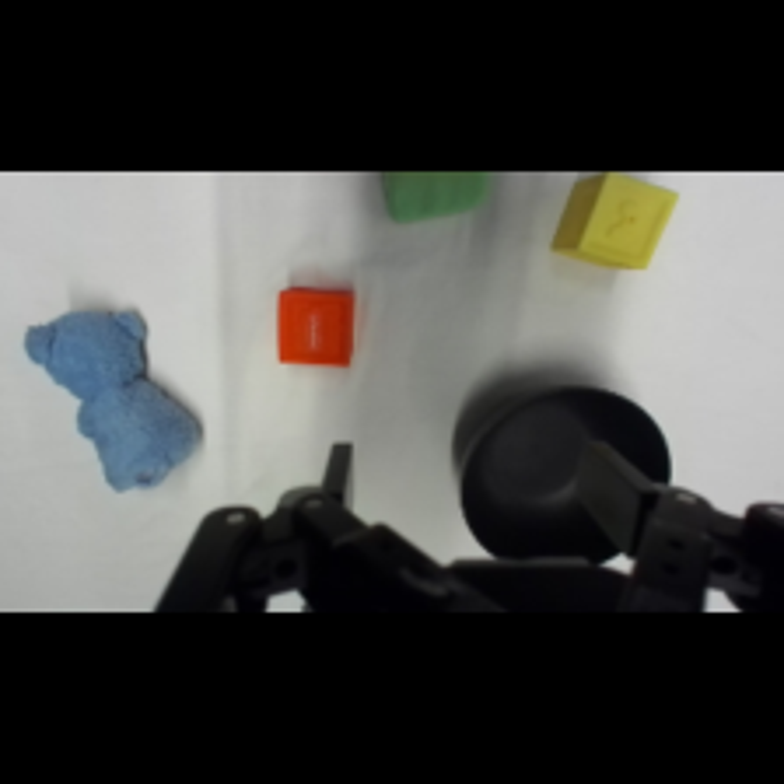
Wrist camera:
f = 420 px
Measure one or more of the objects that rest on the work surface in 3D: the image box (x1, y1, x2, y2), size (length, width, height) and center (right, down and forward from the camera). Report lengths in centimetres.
blue teddy bear: [24, 312, 200, 494]; [14.3, 6.9, 6.5]; [-22.4, 0.3, 35.7] cm

